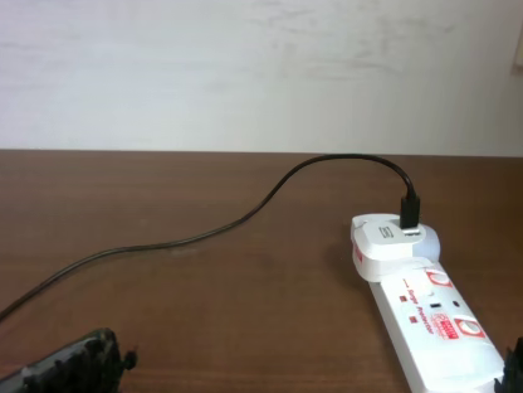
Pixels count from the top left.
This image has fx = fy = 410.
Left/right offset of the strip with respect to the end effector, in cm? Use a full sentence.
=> The off-center distance of the strip from the gripper centerline is 8 cm right.
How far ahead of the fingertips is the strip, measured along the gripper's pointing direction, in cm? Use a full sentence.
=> In the pointing direction, the distance still to close between the jaws and the strip is 16 cm.
